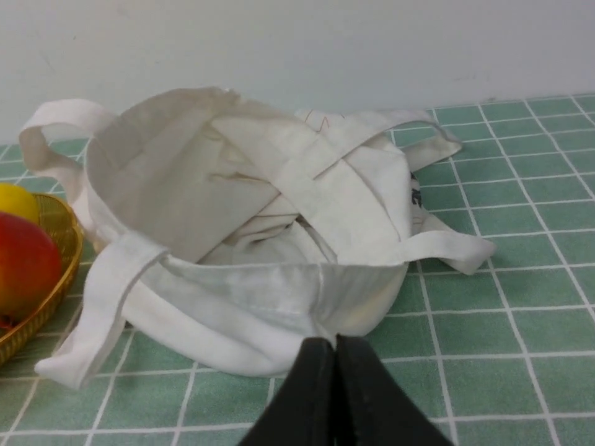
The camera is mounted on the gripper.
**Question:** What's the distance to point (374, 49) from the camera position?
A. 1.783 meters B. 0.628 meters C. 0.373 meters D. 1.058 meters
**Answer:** B. 0.628 meters

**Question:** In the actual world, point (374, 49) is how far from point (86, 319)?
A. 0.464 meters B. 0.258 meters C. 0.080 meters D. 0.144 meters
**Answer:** A. 0.464 meters

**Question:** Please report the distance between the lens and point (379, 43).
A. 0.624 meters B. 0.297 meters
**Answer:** A. 0.624 meters

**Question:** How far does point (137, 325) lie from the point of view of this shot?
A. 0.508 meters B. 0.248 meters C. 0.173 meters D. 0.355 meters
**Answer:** D. 0.355 meters

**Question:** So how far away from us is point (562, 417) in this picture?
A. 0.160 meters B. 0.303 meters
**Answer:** B. 0.303 meters

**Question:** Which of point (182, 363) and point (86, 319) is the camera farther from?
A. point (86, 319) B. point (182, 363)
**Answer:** B. point (182, 363)

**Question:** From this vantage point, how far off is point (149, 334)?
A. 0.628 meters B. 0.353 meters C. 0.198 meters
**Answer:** B. 0.353 meters

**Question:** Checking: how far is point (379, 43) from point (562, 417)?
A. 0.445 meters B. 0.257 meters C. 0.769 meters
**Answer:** A. 0.445 meters

